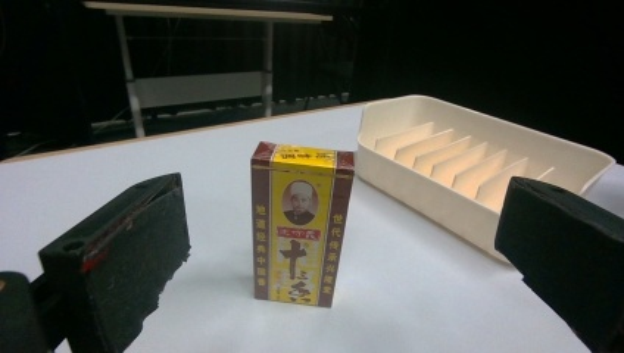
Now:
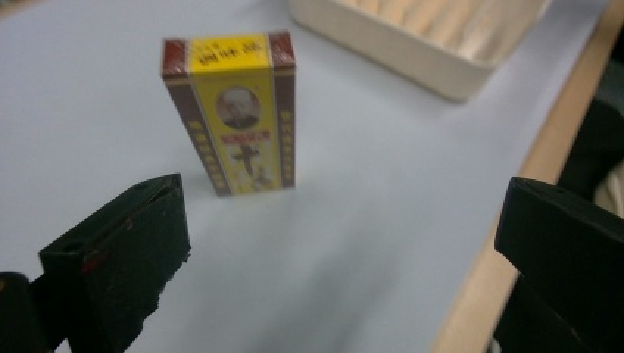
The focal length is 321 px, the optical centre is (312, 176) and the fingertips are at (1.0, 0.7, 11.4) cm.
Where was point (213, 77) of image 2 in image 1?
[288, 168]
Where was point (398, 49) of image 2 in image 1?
[447, 206]
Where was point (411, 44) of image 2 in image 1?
[459, 203]
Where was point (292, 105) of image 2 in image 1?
[345, 210]
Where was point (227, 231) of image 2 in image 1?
[252, 334]
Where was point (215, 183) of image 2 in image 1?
[257, 279]
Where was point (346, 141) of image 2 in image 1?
[390, 278]
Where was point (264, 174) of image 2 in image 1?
[304, 280]
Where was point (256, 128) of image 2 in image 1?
[309, 226]
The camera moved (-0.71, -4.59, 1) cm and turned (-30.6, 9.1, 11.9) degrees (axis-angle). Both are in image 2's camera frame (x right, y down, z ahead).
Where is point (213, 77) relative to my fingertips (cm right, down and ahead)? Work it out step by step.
Match in image 1: (288, 168)
Lens distortion: small
Corrected for the turn = (288, 168) rotated by (30.6, -9.1, -11.9) degrees = (204, -14)
Disparity in y = -14 - 77 = -91 px
Pixels from centre = -14 - 176 = -190 px
Depth = (focal length · move down - pixels from centre · move ahead) / disparity = (321 · (-4.59) - (-190) · 1) / (-91) = (-1473.39 - (-190)) / (-91) = -1283.39 / (-91) = 14.1 cm
Right of the camera = (x - centre x) · depth / focal length = (213 - 312) · 14.1 / 321 = -4.3 cm
Down from the camera = (y - centre y) · depth / focal length = (77 - 176) · 14.1 / 321 = -4.3 cm
From the fingertips = (right, down, depth) - fingertips = (-4.3, -4.3, 14.1) - (1.0, 0.7, 11.4) = (-5.3, -5.0, 2.7) cm
Between the fingers? no
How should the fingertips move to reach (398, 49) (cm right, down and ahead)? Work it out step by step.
Match in image 1: (447, 206)
Lens distortion: small
Corrected for the turn = (447, 206) rotated by (30.6, -9.1, -11.9) degrees = (386, 2)
Disparity in y = 2 - 49 = -47 px
Pixels from centre = 2 - 176 = -174 px
Depth = (focal length · move down - pixels from centre · move ahead) / disparity = (321 · (-4.59) - (-174) · 1) / (-47) = (-1473.39 - (-174)) / (-47) = -1299.39 / (-47) = 27.6 cm
Right of the camera ≈ 7.5 cm
Down from the camera ≈ -11.1 cm
From the fingertips = (right, down, depth) - fingertips = (7.5, -11.1, 27.6) - (1.0, 0.7, 11.4) = (6.5, -11.8, 16.2) cm
Between the fingers? no
